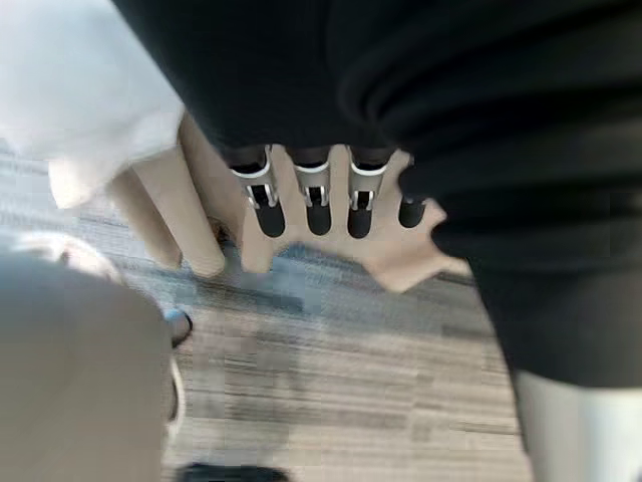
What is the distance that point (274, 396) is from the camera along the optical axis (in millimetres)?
608

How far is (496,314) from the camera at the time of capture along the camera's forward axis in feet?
0.24

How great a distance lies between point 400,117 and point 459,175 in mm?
17

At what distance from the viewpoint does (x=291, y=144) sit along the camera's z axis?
89 millimetres

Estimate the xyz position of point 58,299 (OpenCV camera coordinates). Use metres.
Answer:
(-0.155, 0.028, 0.173)

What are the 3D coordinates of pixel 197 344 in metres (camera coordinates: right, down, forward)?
(-0.253, 0.180, 0.580)

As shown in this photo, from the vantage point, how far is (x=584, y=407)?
6.5cm

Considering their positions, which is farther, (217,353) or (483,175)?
(217,353)

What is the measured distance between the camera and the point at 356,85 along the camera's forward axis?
6.2 cm

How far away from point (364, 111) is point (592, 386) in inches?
3.00

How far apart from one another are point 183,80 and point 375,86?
46 millimetres

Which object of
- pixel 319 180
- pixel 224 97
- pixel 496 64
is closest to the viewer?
pixel 496 64

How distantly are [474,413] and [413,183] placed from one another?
2.769 feet

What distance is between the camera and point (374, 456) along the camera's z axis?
0.66m

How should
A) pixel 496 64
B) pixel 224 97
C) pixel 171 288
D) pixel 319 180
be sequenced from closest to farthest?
pixel 496 64 → pixel 224 97 → pixel 319 180 → pixel 171 288

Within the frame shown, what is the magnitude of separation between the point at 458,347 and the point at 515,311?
2.430 feet

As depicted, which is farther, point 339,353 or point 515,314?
point 339,353

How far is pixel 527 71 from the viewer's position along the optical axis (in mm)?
48

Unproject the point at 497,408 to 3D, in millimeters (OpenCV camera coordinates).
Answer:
(412, 388, 748)

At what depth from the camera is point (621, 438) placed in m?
0.06

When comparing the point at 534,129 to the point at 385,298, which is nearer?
the point at 534,129

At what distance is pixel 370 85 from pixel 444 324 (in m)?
0.73

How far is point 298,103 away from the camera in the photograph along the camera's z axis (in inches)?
2.91
